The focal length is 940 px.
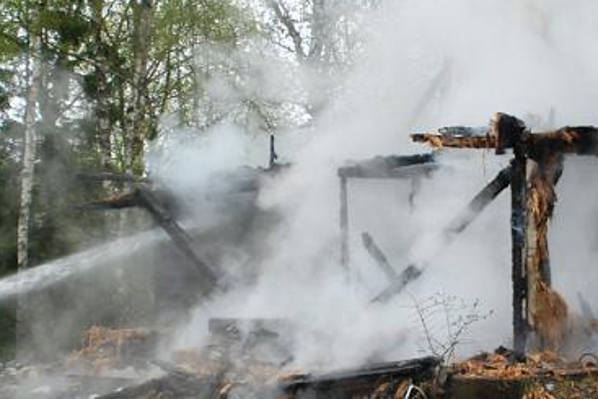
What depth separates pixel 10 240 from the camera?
809 inches

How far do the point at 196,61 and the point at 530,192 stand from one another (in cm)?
1369

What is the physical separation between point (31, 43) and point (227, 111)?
470 cm

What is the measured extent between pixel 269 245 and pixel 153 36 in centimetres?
729

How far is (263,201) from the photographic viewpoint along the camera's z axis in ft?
44.3

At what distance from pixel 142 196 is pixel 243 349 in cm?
312

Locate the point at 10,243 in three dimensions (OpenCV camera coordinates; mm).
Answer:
(-5998, 929, 20557)

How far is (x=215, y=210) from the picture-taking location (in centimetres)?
1404

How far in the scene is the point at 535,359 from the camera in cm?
826

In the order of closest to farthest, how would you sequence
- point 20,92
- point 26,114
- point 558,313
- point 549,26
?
point 558,313
point 549,26
point 26,114
point 20,92

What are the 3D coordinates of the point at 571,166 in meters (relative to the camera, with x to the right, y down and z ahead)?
(3.52, -0.42, 11.86)

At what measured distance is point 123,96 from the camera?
1942 centimetres

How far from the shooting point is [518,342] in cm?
881

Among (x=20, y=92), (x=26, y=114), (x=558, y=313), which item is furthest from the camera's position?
(x=20, y=92)

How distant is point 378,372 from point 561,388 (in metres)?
1.56

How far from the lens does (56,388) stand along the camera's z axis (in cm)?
1183

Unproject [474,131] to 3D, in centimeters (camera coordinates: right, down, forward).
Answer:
(169, -66, 890)

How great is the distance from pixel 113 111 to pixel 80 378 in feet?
26.6

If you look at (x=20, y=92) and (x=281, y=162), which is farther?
(x=20, y=92)

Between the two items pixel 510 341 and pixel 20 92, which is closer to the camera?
pixel 510 341

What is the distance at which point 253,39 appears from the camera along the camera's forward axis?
21597 mm

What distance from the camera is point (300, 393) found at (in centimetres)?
853

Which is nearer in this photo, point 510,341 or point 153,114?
point 510,341
